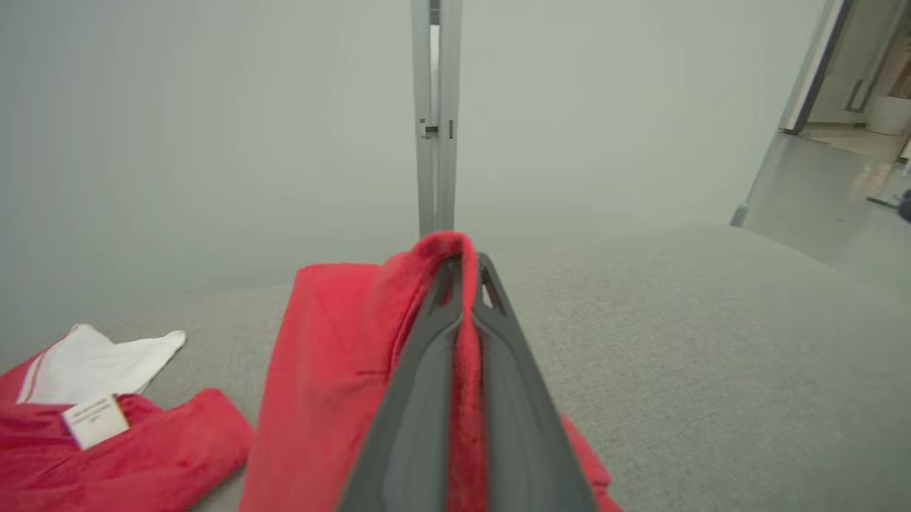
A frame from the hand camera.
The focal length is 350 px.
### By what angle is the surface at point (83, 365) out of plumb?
65°

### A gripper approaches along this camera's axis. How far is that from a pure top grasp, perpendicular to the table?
59°

